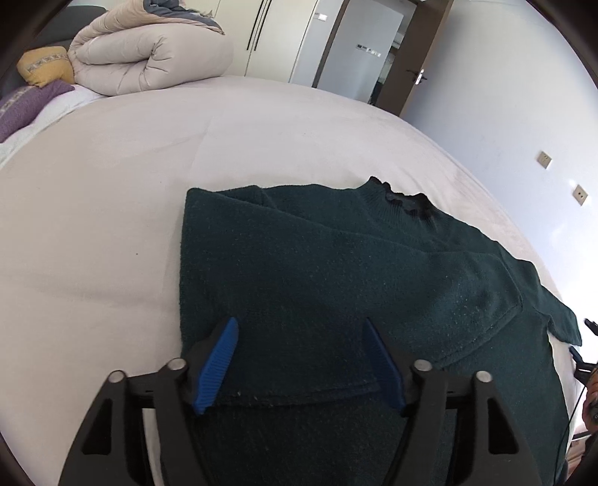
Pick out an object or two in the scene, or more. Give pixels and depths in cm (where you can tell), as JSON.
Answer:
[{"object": "white bed", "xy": [111, 209], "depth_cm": 13.6}, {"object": "brown door", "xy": [415, 63]}, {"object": "dark green knitted sweater", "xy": [336, 280], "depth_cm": 13.7}, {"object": "rolled beige duvet", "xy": [149, 56]}]

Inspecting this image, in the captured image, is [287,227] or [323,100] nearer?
[287,227]

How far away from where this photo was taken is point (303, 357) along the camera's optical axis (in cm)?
10.6

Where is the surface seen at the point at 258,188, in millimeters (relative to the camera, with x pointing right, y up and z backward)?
(-32, 53, -170)

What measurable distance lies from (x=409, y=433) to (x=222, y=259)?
11.9 centimetres

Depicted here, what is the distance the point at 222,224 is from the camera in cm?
13.8

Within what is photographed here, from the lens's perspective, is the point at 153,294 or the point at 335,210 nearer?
the point at 153,294

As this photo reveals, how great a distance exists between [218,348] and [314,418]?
0.054 metres

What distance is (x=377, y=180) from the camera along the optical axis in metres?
0.247

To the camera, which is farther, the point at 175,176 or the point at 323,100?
the point at 323,100

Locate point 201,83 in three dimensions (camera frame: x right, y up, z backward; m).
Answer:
(-0.345, 0.607, -0.574)

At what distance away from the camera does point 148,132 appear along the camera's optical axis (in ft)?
0.796

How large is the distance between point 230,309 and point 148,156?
0.689 feet

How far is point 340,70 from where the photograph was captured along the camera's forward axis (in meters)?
2.264

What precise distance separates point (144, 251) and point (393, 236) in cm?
19.5

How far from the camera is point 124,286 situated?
0.338 ft

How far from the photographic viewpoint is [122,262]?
4.41 inches

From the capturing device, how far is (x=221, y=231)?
13.5cm
